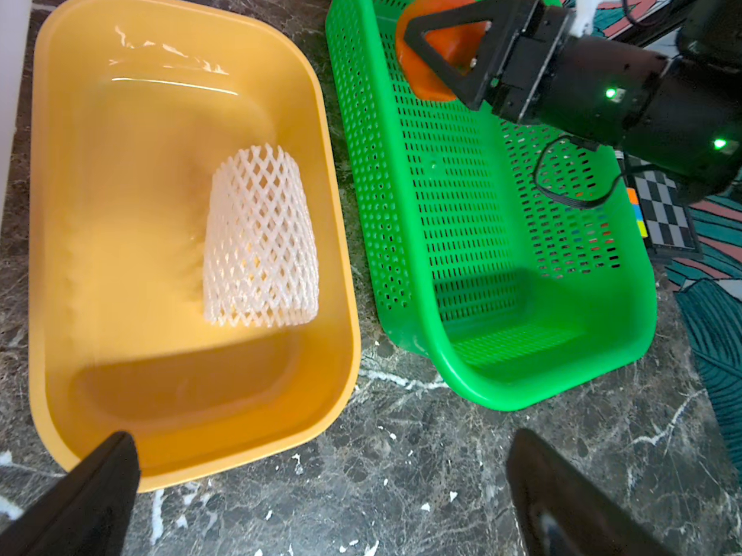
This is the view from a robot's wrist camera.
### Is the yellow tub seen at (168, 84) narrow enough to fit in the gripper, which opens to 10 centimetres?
no

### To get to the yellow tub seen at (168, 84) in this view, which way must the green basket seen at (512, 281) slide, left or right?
left

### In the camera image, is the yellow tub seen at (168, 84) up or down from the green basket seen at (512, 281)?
up

